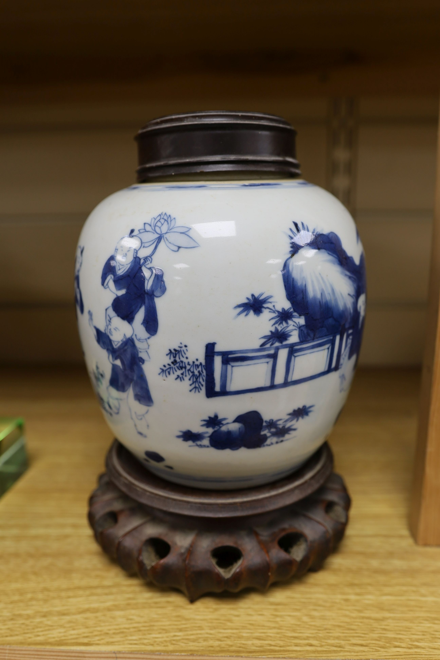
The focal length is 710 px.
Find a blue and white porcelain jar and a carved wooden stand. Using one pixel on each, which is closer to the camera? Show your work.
Blue and white porcelain jar: at (220, 302), depth ≈ 37.1 cm
Carved wooden stand: at (217, 525), depth ≈ 42.0 cm
Depths: 37.1 < 42.0
Closer to the camera: blue and white porcelain jar
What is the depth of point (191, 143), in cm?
39.9
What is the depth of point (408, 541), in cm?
45.4
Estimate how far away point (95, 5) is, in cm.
49.4
